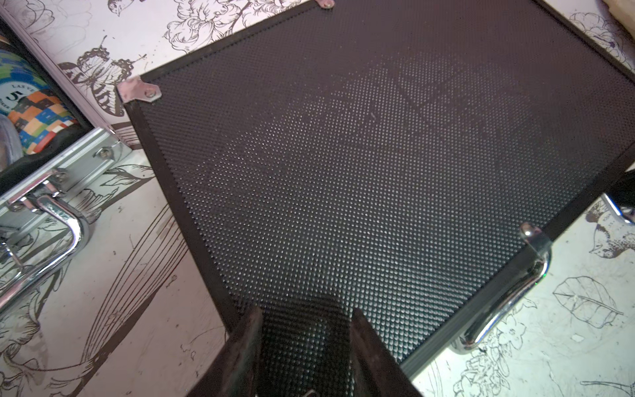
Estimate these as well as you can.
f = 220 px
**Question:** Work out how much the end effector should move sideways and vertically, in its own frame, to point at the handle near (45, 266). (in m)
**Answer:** left 0.177 metres; down 0.021 metres

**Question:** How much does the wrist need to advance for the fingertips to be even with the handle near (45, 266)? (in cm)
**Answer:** roughly 5.1 centimetres

